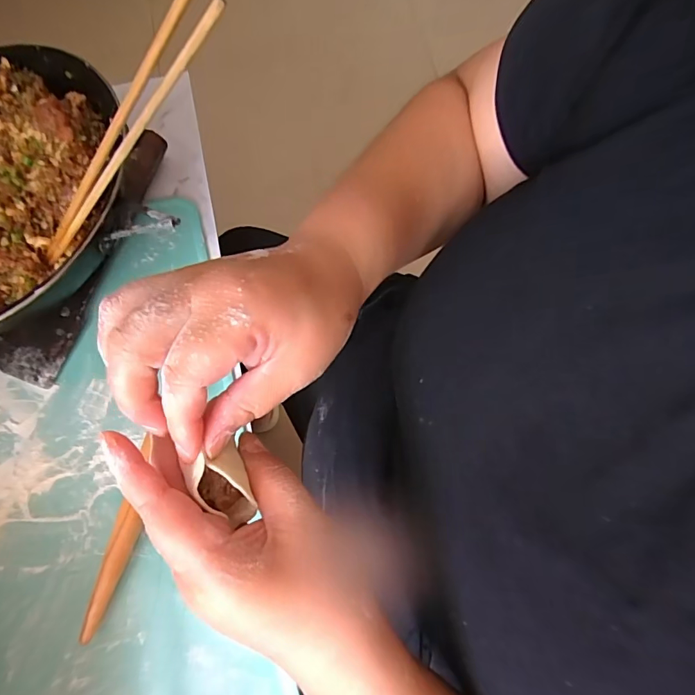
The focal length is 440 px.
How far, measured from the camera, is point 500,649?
0.18m

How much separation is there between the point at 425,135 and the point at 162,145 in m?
0.33

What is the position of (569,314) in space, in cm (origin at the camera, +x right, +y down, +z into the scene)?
(8.2, -1.1, 18.8)

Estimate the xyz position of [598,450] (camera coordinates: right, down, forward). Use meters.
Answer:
(0.089, 0.039, 0.175)

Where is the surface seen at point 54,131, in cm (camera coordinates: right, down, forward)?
(-26.1, -18.8, 37.3)

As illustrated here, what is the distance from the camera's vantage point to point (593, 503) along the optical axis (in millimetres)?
170

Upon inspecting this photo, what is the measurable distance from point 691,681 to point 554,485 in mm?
65

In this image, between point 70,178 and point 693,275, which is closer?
point 693,275

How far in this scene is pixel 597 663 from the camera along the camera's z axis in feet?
0.51

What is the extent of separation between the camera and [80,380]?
0.40m

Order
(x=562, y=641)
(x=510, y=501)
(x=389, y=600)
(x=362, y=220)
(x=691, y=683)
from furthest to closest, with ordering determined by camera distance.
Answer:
(x=389, y=600) → (x=362, y=220) → (x=510, y=501) → (x=562, y=641) → (x=691, y=683)

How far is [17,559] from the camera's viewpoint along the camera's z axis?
0.34 meters

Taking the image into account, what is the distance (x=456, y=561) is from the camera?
0.651ft

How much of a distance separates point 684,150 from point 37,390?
0.48 metres

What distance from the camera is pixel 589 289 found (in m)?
0.18

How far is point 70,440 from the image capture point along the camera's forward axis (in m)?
0.38

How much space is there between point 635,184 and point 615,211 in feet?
0.04

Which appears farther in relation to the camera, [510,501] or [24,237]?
[24,237]

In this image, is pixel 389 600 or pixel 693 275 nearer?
pixel 693 275

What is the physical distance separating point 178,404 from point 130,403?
2.1cm

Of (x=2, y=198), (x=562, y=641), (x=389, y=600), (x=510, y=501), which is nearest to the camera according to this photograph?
(x=562, y=641)

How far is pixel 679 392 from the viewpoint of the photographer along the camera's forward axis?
0.17 metres

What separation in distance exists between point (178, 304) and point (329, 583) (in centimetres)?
12.2
